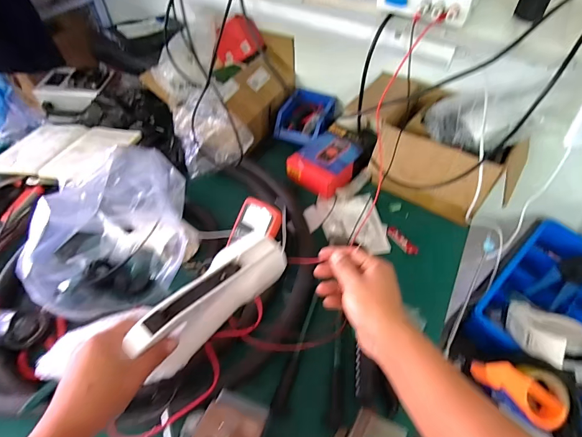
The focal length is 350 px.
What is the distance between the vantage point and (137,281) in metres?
0.694

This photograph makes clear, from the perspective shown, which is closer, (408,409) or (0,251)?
(408,409)

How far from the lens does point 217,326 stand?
18.75 inches

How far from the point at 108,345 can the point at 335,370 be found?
0.367m

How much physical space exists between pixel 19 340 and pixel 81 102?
24.50 inches

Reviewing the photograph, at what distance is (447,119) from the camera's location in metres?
0.732

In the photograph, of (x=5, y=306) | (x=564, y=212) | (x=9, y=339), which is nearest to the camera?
(x=9, y=339)

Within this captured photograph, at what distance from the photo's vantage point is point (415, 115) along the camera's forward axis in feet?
2.535

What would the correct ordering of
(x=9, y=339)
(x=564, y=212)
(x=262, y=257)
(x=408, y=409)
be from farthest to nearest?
1. (x=564, y=212)
2. (x=9, y=339)
3. (x=262, y=257)
4. (x=408, y=409)

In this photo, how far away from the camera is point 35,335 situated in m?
0.608

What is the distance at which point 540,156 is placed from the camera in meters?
0.751

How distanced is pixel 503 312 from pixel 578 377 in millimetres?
172

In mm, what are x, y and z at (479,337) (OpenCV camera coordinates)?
(405, 254, 737)

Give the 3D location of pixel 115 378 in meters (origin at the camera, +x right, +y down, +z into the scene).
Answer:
(-0.168, 0.154, 0.345)

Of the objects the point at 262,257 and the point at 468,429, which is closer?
the point at 468,429

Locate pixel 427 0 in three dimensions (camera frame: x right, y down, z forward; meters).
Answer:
(0.184, -0.294, 0.457)

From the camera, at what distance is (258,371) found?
1.892 feet

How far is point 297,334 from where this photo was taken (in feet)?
2.017

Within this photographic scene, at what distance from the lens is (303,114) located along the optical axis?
39.35 inches

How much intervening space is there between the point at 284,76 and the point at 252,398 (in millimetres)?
828

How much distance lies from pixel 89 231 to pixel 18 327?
0.231m

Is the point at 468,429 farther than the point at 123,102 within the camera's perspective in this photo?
No

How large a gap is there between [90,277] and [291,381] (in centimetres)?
41.2
